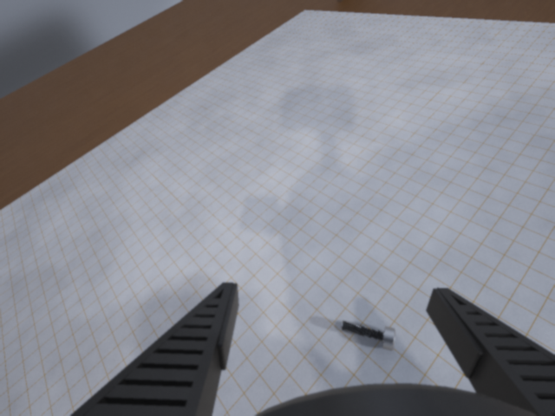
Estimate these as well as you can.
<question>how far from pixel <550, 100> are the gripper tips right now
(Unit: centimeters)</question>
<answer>Roughly 26.1cm.</answer>
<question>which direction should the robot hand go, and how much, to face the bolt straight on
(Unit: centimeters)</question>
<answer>Right by 2.8cm and down by 4.6cm.</answer>
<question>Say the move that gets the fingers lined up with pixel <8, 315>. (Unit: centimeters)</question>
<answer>Left by 25.0cm and down by 10.1cm.</answer>
